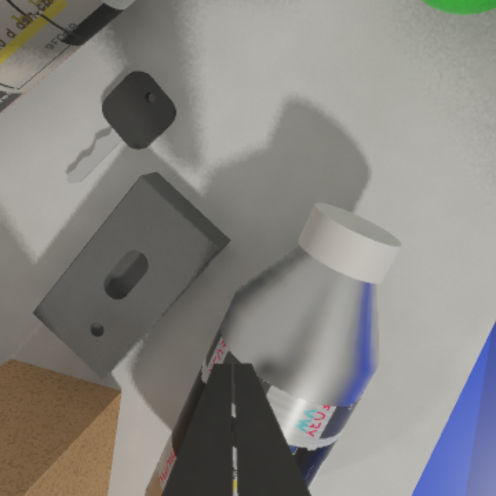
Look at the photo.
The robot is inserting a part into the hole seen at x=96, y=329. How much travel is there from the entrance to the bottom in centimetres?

0.3 centimetres

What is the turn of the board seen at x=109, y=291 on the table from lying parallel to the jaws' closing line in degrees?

48°

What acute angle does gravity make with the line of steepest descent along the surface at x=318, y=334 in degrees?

60°

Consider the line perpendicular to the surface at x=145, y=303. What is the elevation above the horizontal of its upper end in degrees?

90°

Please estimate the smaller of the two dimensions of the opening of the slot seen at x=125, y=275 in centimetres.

1.1 centimetres

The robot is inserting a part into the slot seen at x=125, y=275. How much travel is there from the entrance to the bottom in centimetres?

0.7 centimetres

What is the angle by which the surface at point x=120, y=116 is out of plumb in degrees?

90°

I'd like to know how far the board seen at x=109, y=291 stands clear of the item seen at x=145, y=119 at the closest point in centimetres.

1.0 centimetres

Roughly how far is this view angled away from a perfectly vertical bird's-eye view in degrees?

18°

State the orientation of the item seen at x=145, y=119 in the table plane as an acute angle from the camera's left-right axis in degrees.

41°

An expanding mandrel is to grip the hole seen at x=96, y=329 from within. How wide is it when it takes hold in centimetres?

0.6 centimetres

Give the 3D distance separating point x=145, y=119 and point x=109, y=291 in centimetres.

6.7 centimetres

